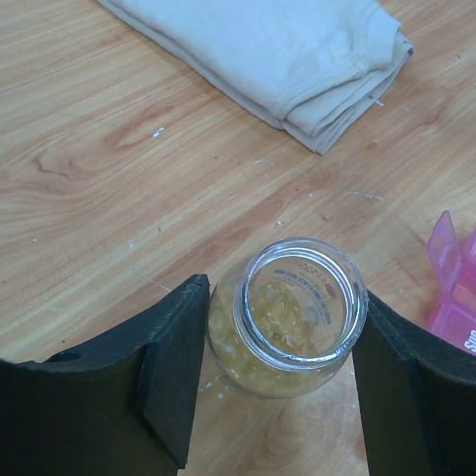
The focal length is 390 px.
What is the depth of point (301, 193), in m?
0.24
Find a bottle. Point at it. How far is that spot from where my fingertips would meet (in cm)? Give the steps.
Where the fingertips would meet: at (280, 289), depth ≈ 14.9 cm
Bottle: at (289, 309), depth ≈ 11.2 cm
Forward = object depth - fingertip depth = 11.2 - 14.9 = -3.7 cm
Right of the fingertips ≈ 0.3 cm
Down from the fingertips ≈ 0.1 cm
Straight-line distance = sqrt(forward^2 + right^2 + down^2) = sqrt((-3.7)^2 + 0.3^2 + 0.1^2) = 3.7 cm
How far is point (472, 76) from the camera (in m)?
0.32
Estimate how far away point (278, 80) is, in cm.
24.4
